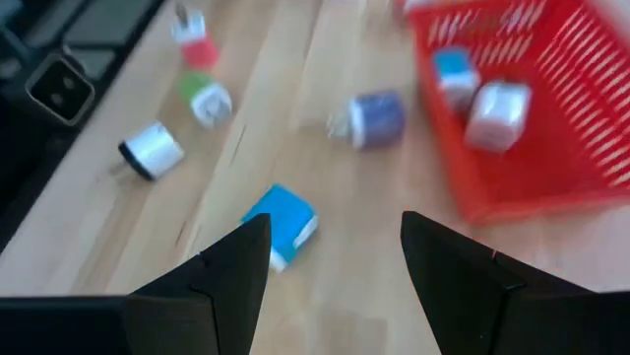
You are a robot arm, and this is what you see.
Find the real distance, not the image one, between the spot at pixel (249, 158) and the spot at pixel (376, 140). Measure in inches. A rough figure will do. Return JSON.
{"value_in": 4}
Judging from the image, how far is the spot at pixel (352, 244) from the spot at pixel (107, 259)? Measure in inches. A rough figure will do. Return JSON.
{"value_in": 7}
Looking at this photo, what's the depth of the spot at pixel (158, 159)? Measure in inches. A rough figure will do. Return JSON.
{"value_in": 9}
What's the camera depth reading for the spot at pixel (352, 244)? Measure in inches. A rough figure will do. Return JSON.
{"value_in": 8}
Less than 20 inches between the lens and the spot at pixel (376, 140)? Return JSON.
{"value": true}
